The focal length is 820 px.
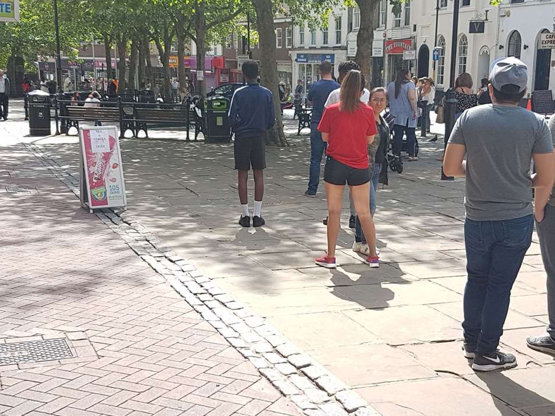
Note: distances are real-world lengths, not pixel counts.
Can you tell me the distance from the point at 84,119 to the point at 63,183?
949 centimetres

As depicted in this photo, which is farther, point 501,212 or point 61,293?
point 61,293

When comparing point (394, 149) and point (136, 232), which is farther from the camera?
point (394, 149)

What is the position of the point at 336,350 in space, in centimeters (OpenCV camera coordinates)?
(38, 93, 534)

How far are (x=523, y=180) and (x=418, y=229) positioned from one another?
4816 millimetres

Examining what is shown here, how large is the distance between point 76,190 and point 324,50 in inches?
2002

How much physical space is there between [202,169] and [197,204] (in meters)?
4.18

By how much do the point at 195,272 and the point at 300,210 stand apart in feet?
11.6

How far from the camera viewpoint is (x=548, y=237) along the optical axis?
16.6ft

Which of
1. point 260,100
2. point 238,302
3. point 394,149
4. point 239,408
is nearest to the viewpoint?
point 239,408

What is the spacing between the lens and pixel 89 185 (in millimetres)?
10297

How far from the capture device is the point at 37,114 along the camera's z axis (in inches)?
890

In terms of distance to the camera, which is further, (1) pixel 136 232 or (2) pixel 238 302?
(1) pixel 136 232

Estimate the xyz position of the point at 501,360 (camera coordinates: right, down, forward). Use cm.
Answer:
(136, 93, 499)

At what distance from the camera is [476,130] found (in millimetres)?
4759

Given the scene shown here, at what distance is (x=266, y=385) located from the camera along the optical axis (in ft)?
15.6

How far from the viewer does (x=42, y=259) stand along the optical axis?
7.82 m

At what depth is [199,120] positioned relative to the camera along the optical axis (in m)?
21.5

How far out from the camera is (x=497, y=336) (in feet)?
16.2

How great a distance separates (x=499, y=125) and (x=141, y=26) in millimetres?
31568

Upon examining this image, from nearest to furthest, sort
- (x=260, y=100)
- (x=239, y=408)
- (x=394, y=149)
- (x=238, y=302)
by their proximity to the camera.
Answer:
1. (x=239, y=408)
2. (x=238, y=302)
3. (x=260, y=100)
4. (x=394, y=149)

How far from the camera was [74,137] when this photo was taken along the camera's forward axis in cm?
2254

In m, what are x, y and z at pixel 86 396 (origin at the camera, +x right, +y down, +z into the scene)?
(-1.04, 1.03, 4.50)
